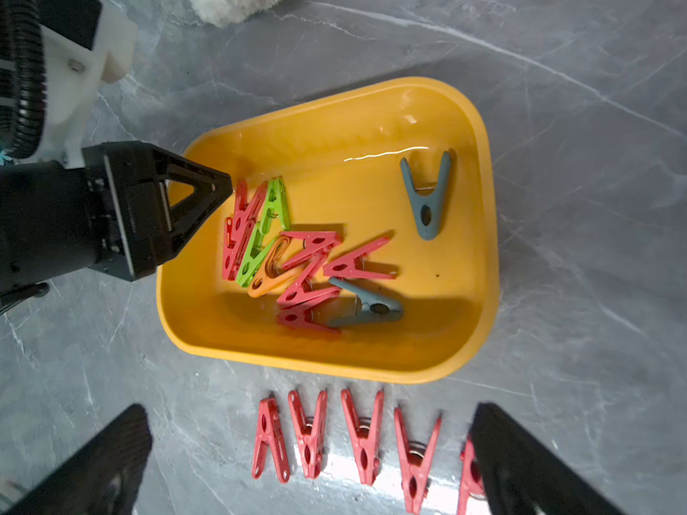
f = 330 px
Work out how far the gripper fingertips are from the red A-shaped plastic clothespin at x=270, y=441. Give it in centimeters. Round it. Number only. 19
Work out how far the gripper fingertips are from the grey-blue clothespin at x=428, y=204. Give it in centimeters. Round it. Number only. 18
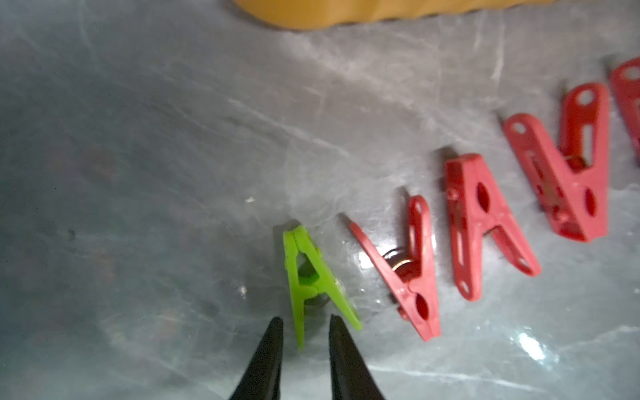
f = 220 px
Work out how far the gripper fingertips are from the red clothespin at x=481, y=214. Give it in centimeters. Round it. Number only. 8
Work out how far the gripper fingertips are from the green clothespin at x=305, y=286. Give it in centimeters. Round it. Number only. 2
